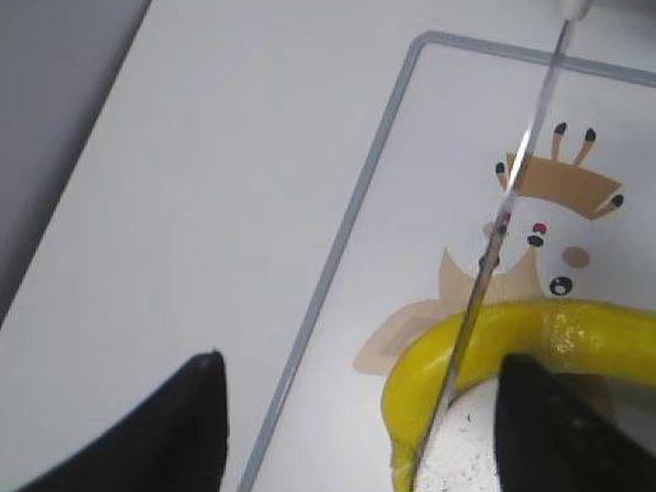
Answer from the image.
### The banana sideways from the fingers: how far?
Approximately 107 mm to the right.

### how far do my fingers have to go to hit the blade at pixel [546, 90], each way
The blade at pixel [546, 90] is 111 mm to the right, 24 mm up and 269 mm forward.

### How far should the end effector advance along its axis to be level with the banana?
161 mm or so.

